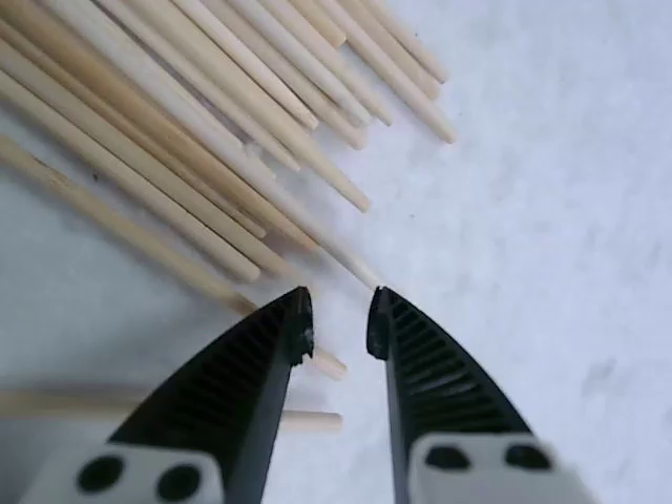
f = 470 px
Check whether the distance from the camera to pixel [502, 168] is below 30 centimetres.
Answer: yes
